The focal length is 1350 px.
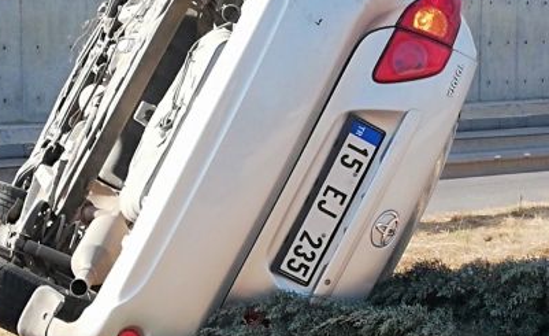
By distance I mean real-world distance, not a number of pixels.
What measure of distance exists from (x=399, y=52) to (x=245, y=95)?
0.61 m

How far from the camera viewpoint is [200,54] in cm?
536

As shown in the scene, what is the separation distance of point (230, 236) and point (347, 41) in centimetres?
81

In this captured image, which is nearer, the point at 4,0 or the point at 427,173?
the point at 427,173

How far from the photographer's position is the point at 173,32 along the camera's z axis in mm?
5962

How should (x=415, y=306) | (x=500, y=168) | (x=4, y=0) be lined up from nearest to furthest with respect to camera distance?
(x=415, y=306) → (x=500, y=168) → (x=4, y=0)

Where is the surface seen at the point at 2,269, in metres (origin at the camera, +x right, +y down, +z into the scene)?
(-1.02, 0.38, 5.06)

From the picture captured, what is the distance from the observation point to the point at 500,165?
11.0 metres

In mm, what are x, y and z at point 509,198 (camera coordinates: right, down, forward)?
(2409, 308, 13779)

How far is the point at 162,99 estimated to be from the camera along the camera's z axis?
5.77 m

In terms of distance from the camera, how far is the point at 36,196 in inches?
233

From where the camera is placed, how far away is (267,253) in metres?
4.71

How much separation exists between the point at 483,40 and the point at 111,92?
16933 mm

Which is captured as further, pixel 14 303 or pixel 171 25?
pixel 171 25

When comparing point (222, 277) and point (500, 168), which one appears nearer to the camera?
point (222, 277)

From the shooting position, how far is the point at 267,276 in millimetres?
4711

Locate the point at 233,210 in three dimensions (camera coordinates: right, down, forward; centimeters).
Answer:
(-14, 14, 459)

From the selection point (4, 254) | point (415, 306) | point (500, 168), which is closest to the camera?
point (415, 306)

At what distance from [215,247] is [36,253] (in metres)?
1.14

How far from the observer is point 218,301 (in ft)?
15.3

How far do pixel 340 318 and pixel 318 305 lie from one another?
0.48 feet

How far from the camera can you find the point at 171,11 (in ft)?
19.6

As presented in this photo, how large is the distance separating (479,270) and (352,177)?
2.02 ft
